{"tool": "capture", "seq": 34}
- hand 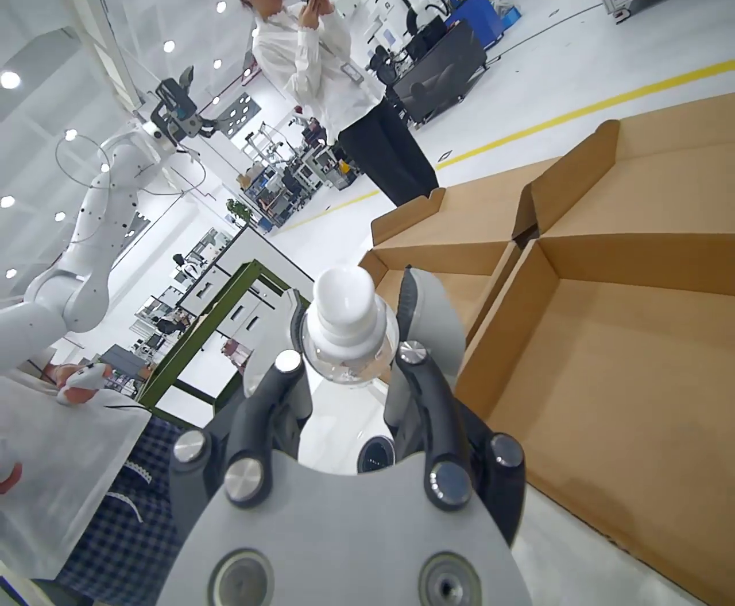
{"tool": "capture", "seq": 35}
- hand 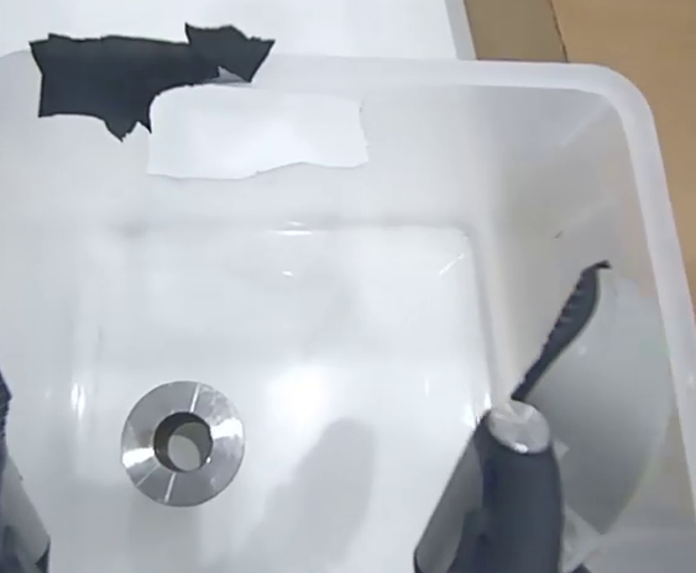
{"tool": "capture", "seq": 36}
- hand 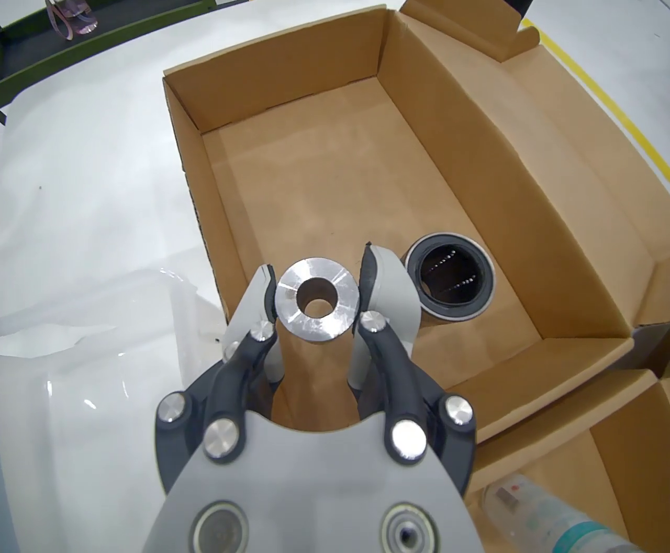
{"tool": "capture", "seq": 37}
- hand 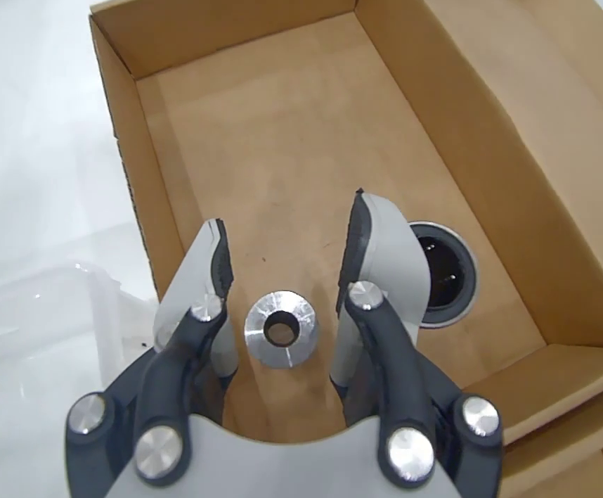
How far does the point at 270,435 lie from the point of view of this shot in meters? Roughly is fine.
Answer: 0.2 m
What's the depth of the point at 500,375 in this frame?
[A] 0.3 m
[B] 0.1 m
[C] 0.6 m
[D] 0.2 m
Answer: D
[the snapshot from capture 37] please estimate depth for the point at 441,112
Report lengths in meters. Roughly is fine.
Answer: 0.2 m
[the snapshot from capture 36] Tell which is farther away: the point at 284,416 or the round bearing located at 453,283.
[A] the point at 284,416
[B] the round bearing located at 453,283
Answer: A
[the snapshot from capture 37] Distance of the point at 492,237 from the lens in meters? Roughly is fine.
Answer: 0.2 m
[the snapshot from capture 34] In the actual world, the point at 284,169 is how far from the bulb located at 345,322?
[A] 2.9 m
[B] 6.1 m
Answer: B
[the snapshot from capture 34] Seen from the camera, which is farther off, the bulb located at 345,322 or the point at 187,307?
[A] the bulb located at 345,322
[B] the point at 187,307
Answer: B
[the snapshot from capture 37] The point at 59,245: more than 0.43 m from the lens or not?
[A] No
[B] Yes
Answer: A
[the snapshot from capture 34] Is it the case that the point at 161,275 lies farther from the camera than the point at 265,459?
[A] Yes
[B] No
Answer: A
